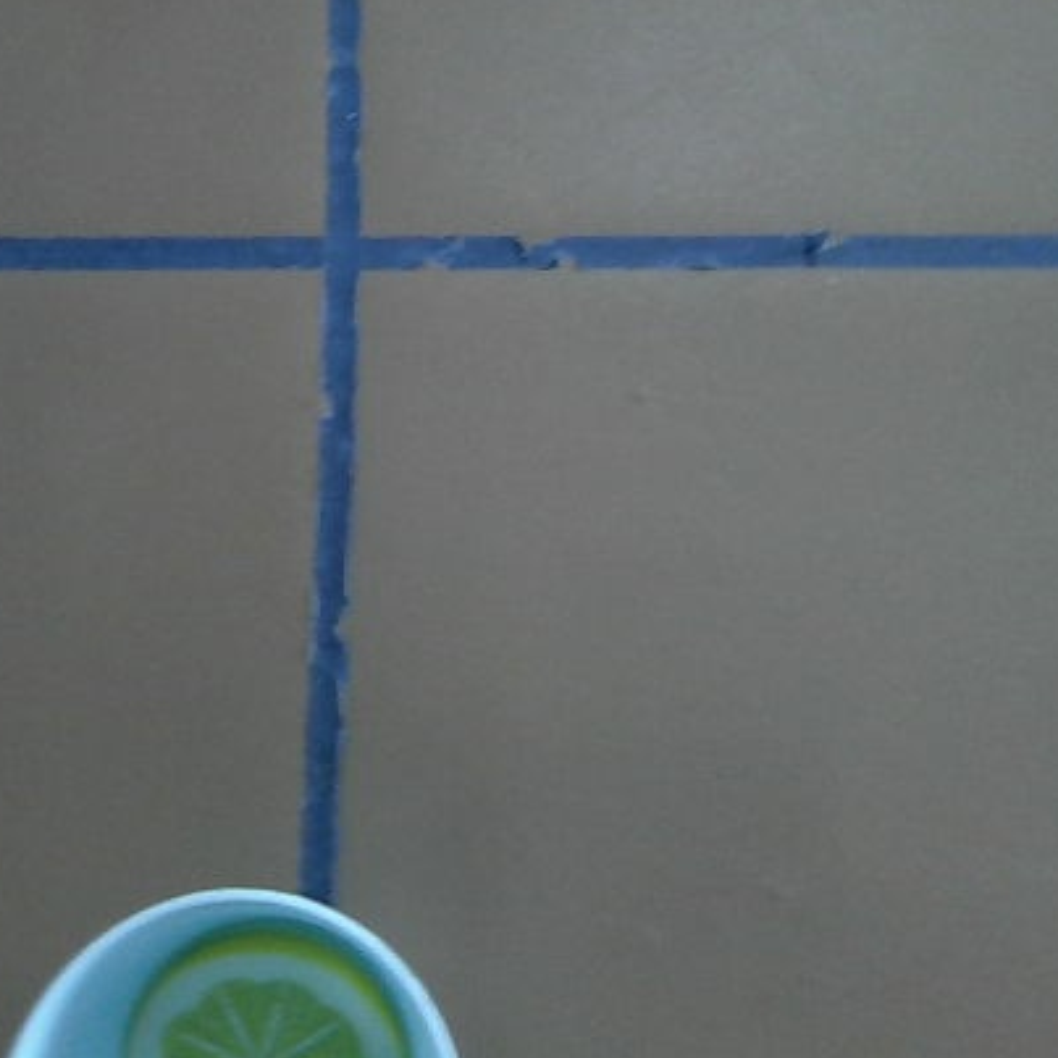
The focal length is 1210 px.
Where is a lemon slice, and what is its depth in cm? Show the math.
Position in the image: (261, 1027)
Opposite edges: (132, 1023), (400, 1023)
Size in the image = 400 - 132 = 268 px
True size ≈ 5.9 cm
Depth = focal length * true size / size in the image = 1210 * 5.9 / 268 = 26.6 cm
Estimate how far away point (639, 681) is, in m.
0.30
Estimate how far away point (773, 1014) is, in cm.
27.8
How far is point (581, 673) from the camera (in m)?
0.30
